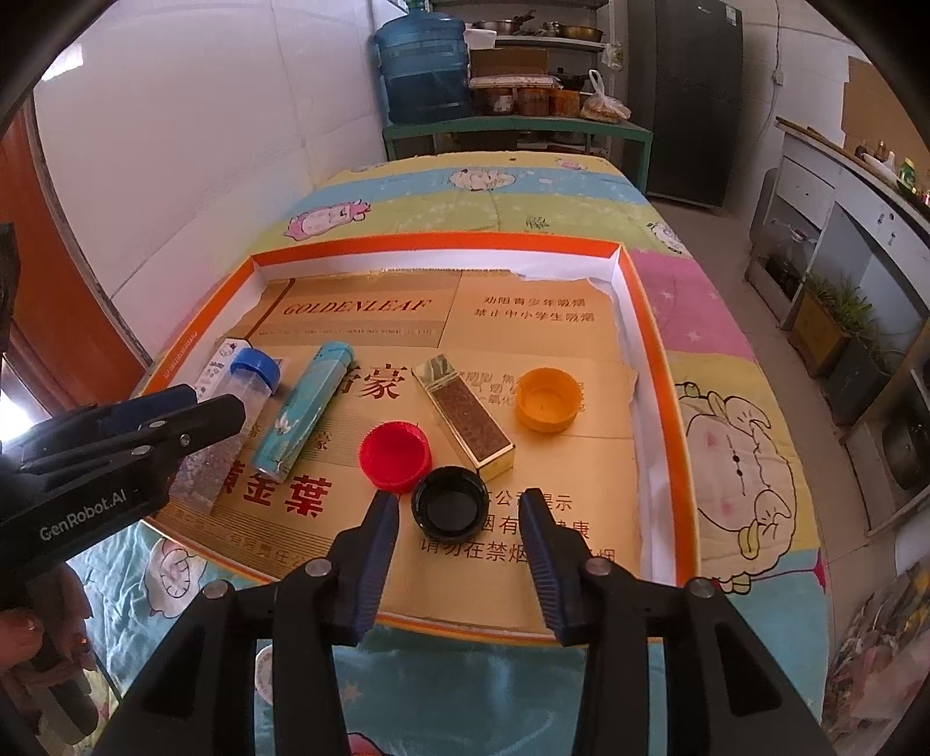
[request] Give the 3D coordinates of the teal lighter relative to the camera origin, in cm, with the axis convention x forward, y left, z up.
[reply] (16.5, 7.7, -0.1)
